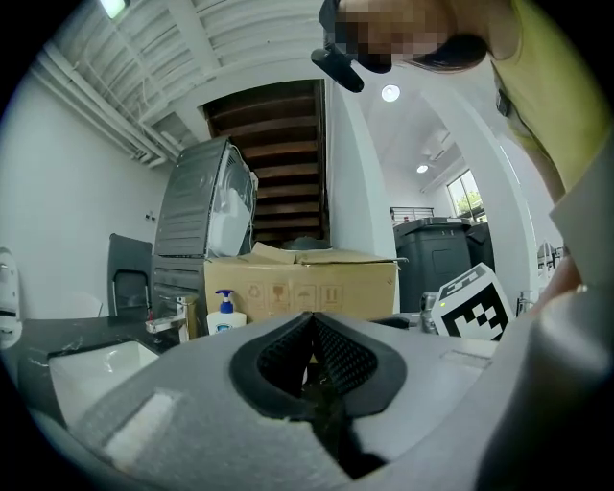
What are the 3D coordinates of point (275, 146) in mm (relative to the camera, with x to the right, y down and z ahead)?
(-378, -1106, 1446)

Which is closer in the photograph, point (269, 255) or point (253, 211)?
point (269, 255)

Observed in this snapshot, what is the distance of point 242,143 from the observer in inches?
54.53

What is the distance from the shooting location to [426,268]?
24.16 inches

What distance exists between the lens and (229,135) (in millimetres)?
777

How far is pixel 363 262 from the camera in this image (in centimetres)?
30.5

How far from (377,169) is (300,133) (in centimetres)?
117.0

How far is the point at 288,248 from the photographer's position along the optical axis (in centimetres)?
127.2

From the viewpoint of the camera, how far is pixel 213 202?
0.706 meters

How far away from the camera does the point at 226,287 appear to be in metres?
0.332

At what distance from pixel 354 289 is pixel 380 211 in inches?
16.43

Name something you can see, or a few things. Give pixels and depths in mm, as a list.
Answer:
- faucet [184,321]: 287 mm

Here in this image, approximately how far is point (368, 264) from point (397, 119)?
5.510 metres

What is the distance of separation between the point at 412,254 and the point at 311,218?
5.365ft

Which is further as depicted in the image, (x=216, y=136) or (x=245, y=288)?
(x=216, y=136)

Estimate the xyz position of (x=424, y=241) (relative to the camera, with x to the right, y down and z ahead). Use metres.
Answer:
(0.597, -0.012, 0.637)

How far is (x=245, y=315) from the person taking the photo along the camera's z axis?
313 millimetres

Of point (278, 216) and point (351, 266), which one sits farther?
point (278, 216)
